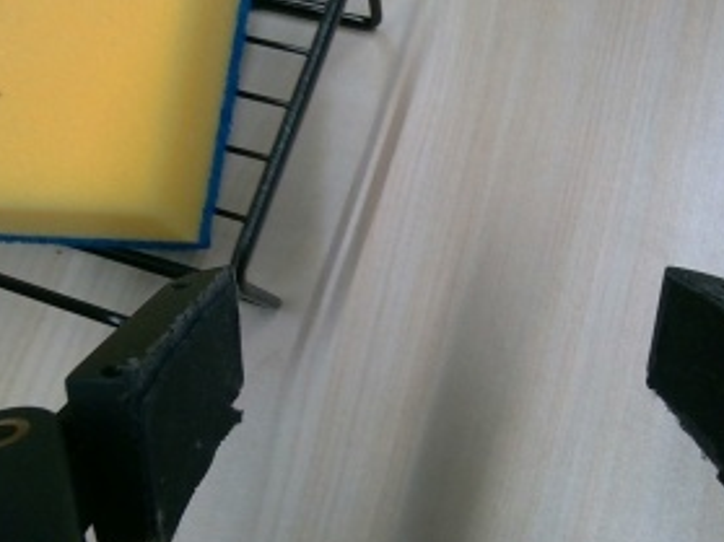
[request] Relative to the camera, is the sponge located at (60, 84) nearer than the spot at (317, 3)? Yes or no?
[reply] yes
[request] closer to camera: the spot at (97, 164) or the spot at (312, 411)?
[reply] spot at (97, 164)
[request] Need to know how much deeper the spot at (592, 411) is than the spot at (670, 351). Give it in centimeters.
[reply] 7.4
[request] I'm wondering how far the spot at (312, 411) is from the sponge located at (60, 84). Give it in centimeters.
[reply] 11.0
